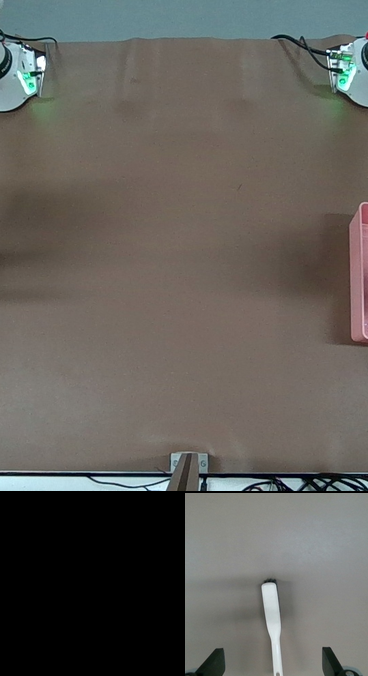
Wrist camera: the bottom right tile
(1) Lateral shift needed to align the end effector with the pale brush at (271, 606), in m? Digits only. Count right as positive.
Solution: -0.021
(2) How far does the hand have to reach forward to get level with the pale brush at (271, 606), in m? Digits only.
Solution: 0.280
